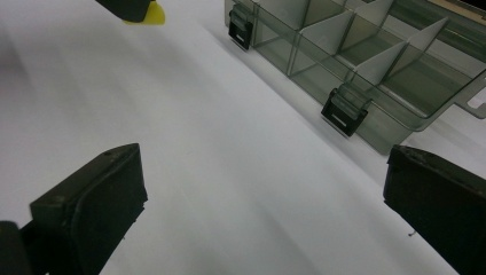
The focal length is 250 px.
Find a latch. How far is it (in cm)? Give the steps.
Position in the image: (345, 112)
Opposite edges: (329, 95), (363, 120)
Size in pixels = √((363 - 329)² + (120 - 95)²) = 42 px
True size ≈ 2.7 cm
Depth = focal length × true size / size in pixels = 250 × 2.7 / 42 = 16.1 cm
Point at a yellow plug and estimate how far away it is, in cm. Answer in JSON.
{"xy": [156, 14], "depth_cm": 13.8}
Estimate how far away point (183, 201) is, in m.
0.141
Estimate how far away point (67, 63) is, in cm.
20.1
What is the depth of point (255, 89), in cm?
19.9
